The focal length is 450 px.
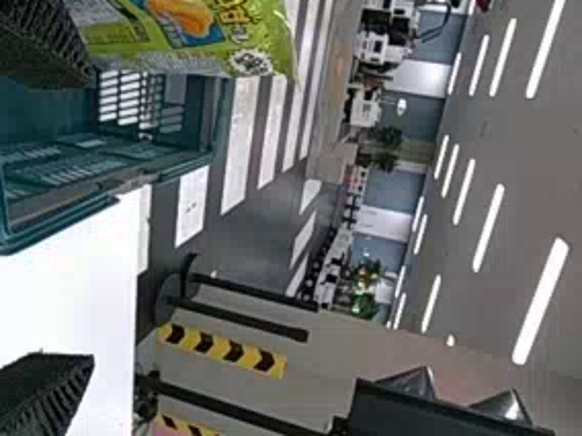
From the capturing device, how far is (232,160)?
3328mm

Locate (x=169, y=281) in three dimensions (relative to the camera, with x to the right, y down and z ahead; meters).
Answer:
(-0.728, 0.378, 2.597)

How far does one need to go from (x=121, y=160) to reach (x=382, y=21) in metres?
9.105

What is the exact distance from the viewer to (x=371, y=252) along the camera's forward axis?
1502.2cm

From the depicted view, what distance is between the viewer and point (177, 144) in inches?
18.47

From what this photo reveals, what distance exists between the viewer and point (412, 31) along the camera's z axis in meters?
9.447

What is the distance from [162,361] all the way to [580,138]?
154.58 inches

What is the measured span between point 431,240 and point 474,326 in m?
4.980

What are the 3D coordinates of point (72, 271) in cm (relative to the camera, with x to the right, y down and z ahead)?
(-26.7, 6.5, 52.5)

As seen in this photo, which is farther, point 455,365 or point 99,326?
point 455,365

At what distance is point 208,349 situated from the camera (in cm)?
256.9

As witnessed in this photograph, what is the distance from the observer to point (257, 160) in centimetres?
400.0

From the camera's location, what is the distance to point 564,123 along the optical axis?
14.660 feet

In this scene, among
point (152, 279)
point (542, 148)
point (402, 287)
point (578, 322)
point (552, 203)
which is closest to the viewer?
point (152, 279)

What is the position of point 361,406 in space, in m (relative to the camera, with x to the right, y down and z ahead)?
(0.268, 0.726, 1.719)

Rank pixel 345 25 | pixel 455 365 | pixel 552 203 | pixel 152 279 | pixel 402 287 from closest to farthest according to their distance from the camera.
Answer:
pixel 152 279
pixel 455 365
pixel 552 203
pixel 345 25
pixel 402 287

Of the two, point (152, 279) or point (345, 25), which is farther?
point (345, 25)

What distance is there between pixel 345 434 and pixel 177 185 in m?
1.551

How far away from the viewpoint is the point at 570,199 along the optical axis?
154.57 inches

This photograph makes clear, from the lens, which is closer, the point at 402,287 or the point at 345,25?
the point at 345,25

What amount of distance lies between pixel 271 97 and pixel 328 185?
6.524 meters

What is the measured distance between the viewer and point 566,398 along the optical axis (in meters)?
2.691

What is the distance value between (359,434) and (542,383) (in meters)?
1.688
